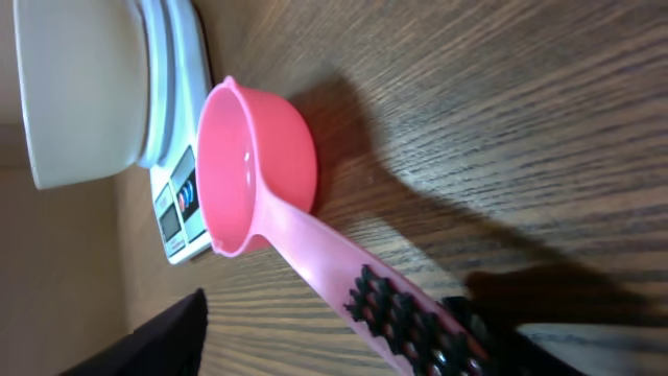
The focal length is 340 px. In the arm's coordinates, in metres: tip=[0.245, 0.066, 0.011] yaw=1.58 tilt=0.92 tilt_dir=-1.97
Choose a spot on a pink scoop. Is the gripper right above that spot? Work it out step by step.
Pink scoop: pixel (256, 151)
Going straight down, the gripper lands at: (329, 311)
Error right in the picture ≈ -0.038 m
Error up in the picture ≈ 0.044 m
Picture right, in the arm's axes = (cos(yaw), sin(yaw)) = (cos(1.58), sin(1.58)) = (-0.009, 1.000)
Picture up, in the arm's axes = (-sin(yaw), cos(yaw)) = (-1.000, -0.009)
Move = error right × picture right + error up × picture up = -0.038 × (-0.009, 1.000) + 0.044 × (-1.000, -0.009) = (-0.044, -0.038) m
Target = tip + move = (0.245, 0.066) + (-0.044, -0.038) = (0.201, 0.028) m
Length of the move = √((-0.044)² + (-0.038)²) = 0.058 m
Lined up (within 0.02 m)? 0.058 ≥ 0.02, so no
